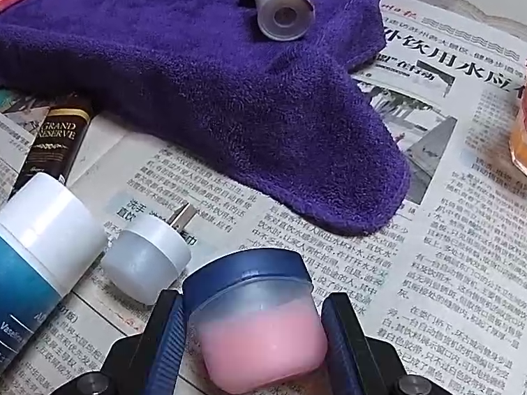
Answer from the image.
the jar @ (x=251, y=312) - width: 3.2 centimetres
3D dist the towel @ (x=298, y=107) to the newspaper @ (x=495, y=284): 9.5 centimetres
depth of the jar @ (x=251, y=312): 10.8 centimetres
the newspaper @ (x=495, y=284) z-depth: 13.4 centimetres
